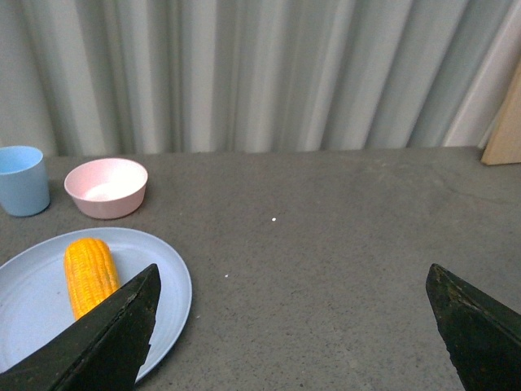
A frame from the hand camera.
Can you tell me whether moving the gripper 23 cm forward would leave its fingertips short of the plate at <35, 305>? Write 1 for yes and 0 for no.
Answer:
0
From the plate at <35, 305>, in which camera directions and by how much does the corn at <91, 273> lie? Left/right, up/down, forward/back please. Report lengths in cm.
Answer:
Right by 6.6 cm, up by 3.7 cm and back by 0.7 cm.
